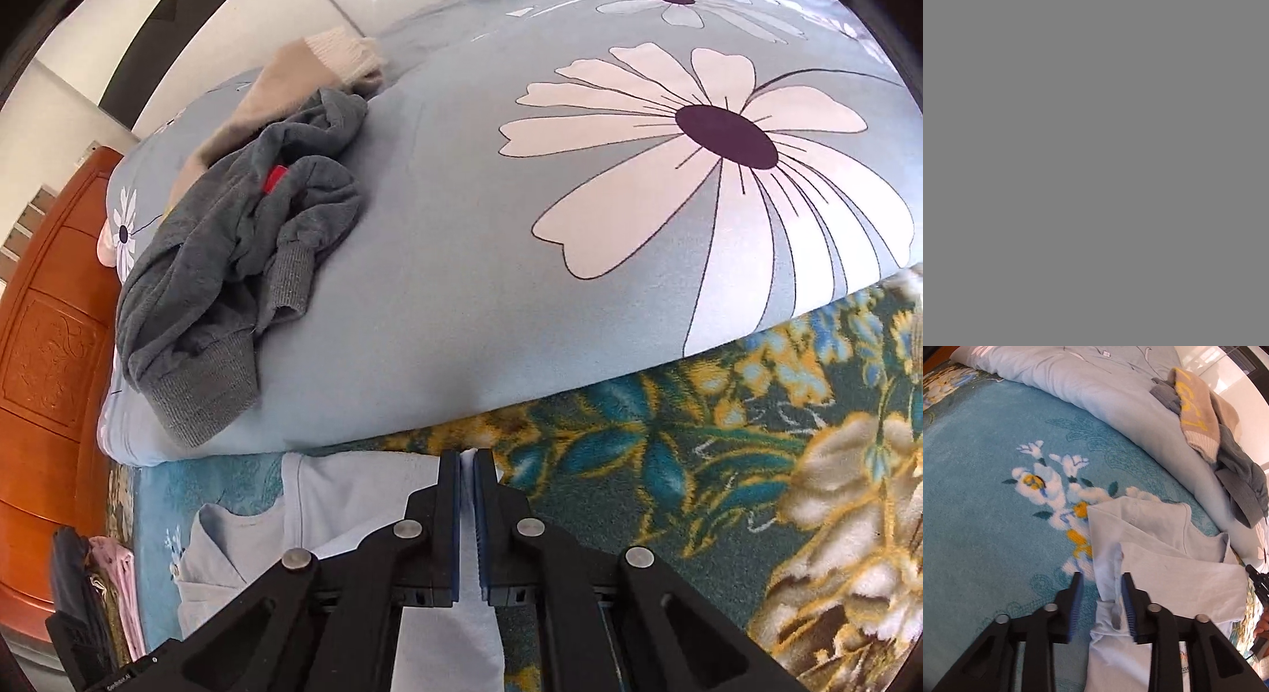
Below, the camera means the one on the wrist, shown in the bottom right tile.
Question: What's the distance from my viewpoint to the teal floral blanket at (965, 519)?
(a) 63 mm
(b) 88 mm
(c) 124 mm
Answer: c

Question: Report the depth value at pixel (1198, 443).
(a) 375 mm
(b) 598 mm
(c) 235 mm
(d) 953 mm
Answer: c

Question: please estimate depth for pixel (1214, 500)
(a) 147 mm
(b) 92 mm
(c) 236 mm
Answer: c

Question: How far is pixel (1071, 491) from where the picture was taken?
(a) 355 mm
(b) 177 mm
Answer: b

Question: Along the viewing direction, how far away is pixel (1069, 521)?
(a) 166 mm
(b) 277 mm
Answer: a

